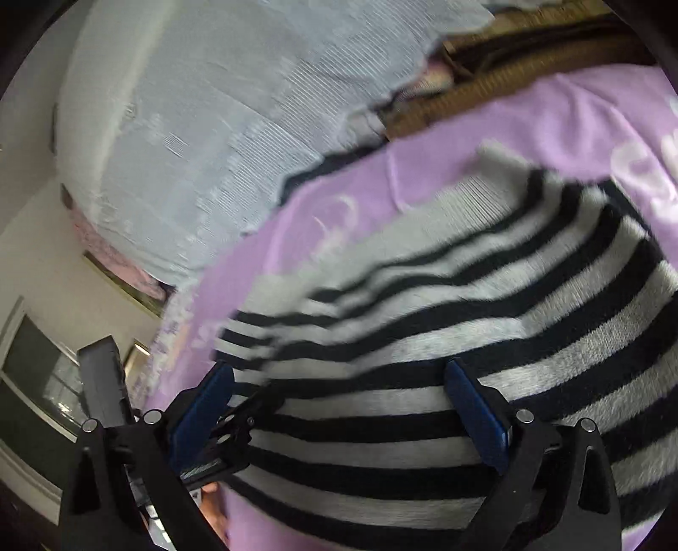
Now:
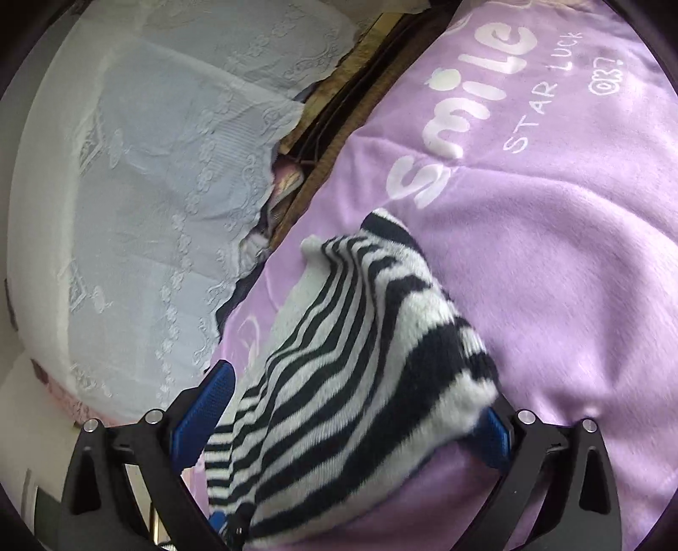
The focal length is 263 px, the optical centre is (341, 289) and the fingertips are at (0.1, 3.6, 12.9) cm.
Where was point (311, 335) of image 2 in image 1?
[478, 274]
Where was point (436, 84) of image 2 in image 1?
out of view
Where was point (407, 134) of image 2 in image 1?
[645, 128]
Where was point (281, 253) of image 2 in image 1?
[424, 146]
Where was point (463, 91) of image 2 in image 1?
out of view
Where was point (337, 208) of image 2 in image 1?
[538, 138]
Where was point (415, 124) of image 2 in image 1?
[654, 126]
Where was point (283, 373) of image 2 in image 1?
[428, 311]
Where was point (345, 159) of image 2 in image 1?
[560, 98]
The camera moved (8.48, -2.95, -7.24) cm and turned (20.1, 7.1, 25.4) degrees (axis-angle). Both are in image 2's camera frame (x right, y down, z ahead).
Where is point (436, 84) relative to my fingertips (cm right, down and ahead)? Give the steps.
Match in image 1: out of view, so can't triangulate
Estimated depth ≈ 17.5 cm
Right of the camera ≈ 8.8 cm
Down from the camera ≈ -18.9 cm
Offset = (right, down, depth) - fingertips = (8.8, -18.9, 17.5) - (0.1, 3.6, 12.9) = (8.7, -22.5, 4.6) cm
Would the fingertips close on that exact spot? no
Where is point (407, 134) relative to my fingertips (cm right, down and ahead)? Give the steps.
Match in image 1: (645, 128)
Lens distortion: too large to triangulate
Estimated depth ≈ 19.7 cm
Right of the camera ≈ 5.9 cm
Down from the camera ≈ -13.7 cm
Offset = (right, down, depth) - fingertips = (5.9, -13.7, 19.7) - (0.1, 3.6, 12.9) = (5.8, -17.3, 6.8) cm
Would the fingertips close on that exact spot? no
